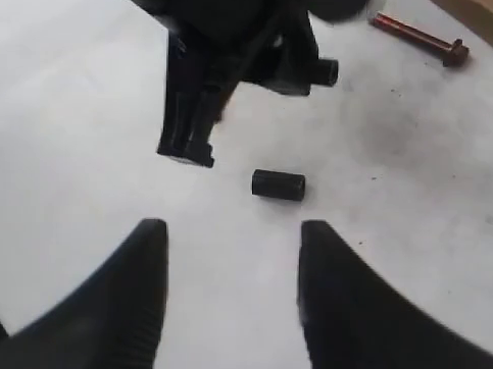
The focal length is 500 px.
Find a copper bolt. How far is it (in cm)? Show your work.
Position in the image: (454, 54)
Edges: (388, 16), (465, 60)
Span in pixels = sqrt((465 - 388)^2 + (60 - 16)^2) = 89 px
Physical span ≈ 6.1 cm
Distance from the camera = focal length * physical span / span in pixels = 500 * 6.1 / 89 = 34.3 cm
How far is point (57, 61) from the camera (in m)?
0.43
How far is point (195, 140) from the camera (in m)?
0.21
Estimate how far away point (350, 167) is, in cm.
33.5
